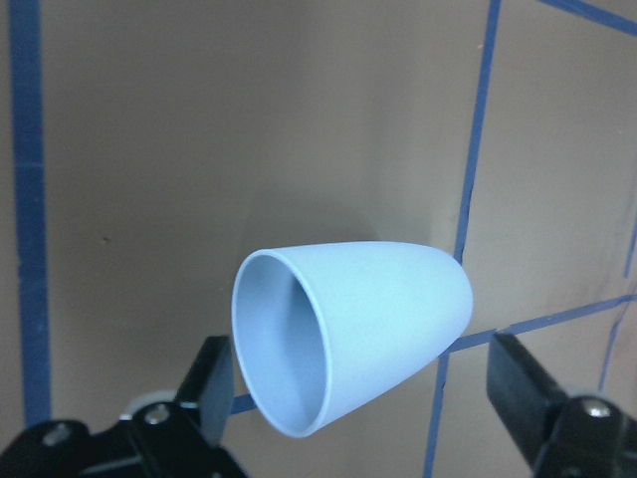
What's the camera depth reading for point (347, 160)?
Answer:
~0.247 metres
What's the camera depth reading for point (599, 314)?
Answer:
~0.433 metres
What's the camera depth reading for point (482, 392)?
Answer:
~0.359 metres
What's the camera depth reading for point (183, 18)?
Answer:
~0.190 metres
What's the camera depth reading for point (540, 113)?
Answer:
~0.323 metres
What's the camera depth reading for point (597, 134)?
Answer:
~0.366 metres
